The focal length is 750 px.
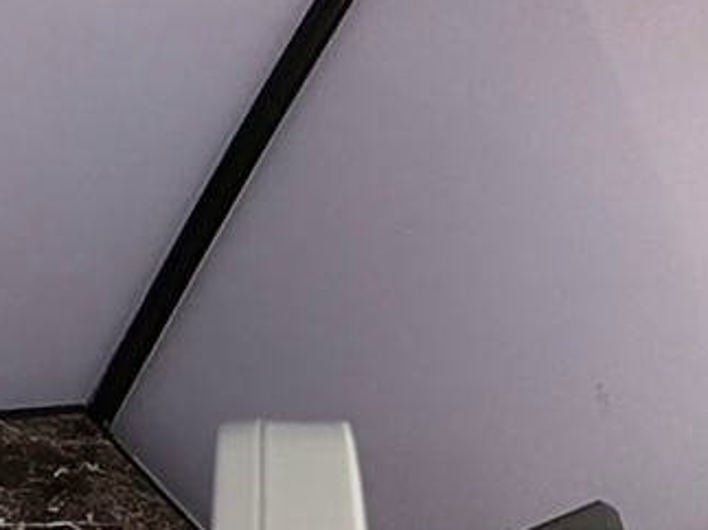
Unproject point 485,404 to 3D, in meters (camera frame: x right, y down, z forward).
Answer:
(0.138, 0.143, 0.767)

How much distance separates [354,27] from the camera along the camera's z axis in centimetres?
88.0

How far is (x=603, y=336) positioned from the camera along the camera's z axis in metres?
0.720

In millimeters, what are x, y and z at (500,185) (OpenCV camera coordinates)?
(155, -85, 783)

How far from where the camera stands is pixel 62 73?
0.651 m

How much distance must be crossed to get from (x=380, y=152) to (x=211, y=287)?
0.907 feet

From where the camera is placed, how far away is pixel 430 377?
2.613 feet

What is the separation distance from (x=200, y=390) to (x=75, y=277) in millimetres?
223

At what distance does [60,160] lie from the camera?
70.9 cm

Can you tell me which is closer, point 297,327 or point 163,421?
point 297,327

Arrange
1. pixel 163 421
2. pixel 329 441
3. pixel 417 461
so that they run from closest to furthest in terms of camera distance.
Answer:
pixel 329 441 < pixel 417 461 < pixel 163 421

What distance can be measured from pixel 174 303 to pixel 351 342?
25.7 cm

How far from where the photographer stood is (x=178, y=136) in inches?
32.76

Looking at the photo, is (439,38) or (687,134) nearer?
(687,134)

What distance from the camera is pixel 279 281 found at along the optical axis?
89.4 cm

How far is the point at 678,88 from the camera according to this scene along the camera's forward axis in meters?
0.704

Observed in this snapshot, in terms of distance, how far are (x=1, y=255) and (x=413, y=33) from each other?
1.692ft

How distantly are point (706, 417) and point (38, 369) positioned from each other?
748 millimetres

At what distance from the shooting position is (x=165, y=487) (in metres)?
0.941

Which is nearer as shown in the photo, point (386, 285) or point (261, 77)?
point (386, 285)

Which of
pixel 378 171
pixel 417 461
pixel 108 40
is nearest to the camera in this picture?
pixel 108 40

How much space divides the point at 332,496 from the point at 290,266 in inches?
32.20

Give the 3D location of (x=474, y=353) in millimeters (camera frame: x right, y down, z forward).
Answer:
(126, 92, 778)
